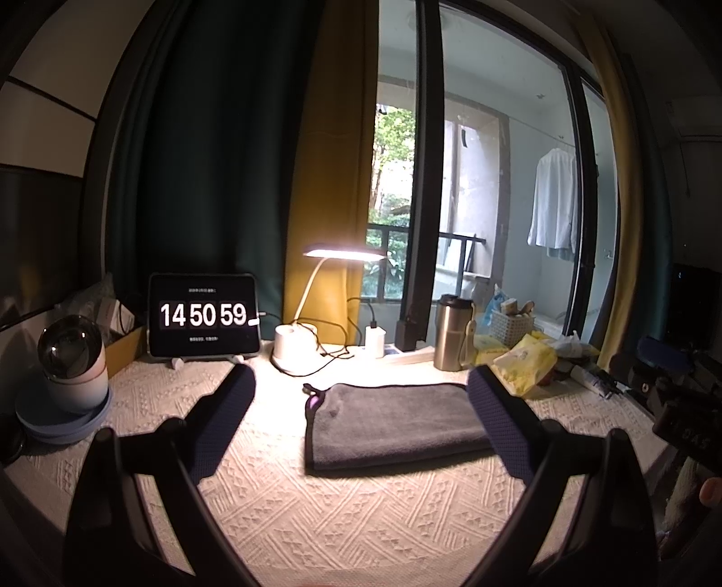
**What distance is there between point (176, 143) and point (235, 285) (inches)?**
14.6 inches.

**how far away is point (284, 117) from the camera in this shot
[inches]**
19.4 inches.

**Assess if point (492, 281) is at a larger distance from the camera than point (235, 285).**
Yes.

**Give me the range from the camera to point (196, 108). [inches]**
17.6 inches.

